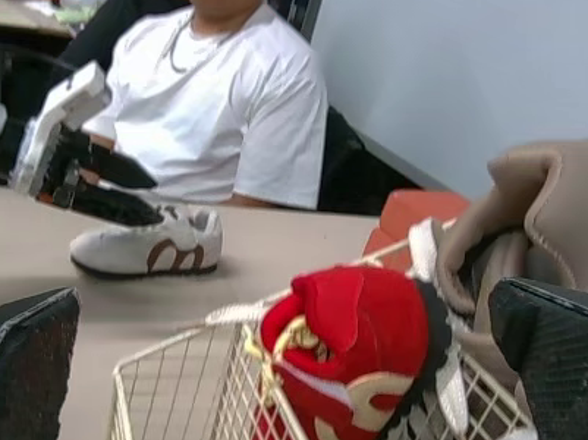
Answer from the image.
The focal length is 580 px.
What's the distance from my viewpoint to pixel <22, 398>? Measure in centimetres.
7.2 centimetres.
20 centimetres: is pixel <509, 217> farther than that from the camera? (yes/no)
Yes.
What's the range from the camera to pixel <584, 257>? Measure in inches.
8.0 inches.
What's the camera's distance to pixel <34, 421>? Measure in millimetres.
76 millimetres.
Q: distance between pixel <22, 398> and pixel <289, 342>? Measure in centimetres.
19.8 centimetres.
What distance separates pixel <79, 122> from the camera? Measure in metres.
0.429 metres.
